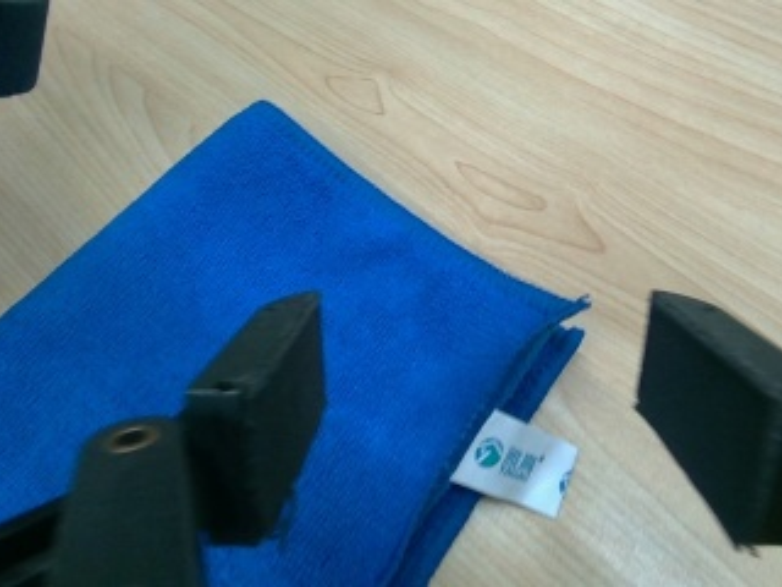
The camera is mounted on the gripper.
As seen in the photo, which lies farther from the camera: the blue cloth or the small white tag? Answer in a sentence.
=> Between the blue cloth and the small white tag, the more distant from the lens is the blue cloth.
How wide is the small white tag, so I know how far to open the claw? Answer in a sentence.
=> The small white tag is roughly 2.0 centimeters across.
